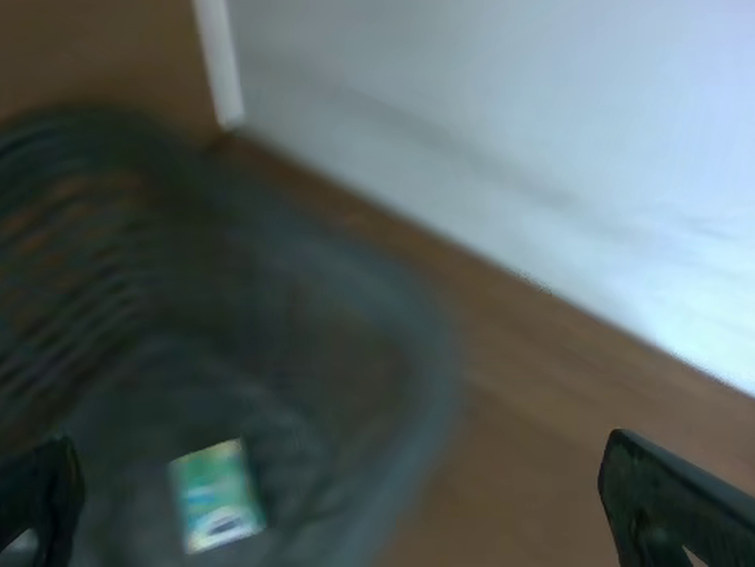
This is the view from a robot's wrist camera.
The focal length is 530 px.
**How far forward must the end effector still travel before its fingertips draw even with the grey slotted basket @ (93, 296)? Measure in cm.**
roughly 30.8 cm

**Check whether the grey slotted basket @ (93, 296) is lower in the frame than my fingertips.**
no

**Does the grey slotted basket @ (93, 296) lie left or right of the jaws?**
left

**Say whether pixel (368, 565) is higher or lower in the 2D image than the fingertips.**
lower

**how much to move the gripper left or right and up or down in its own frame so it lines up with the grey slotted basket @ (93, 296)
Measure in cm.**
left 20.7 cm and down 13.2 cm

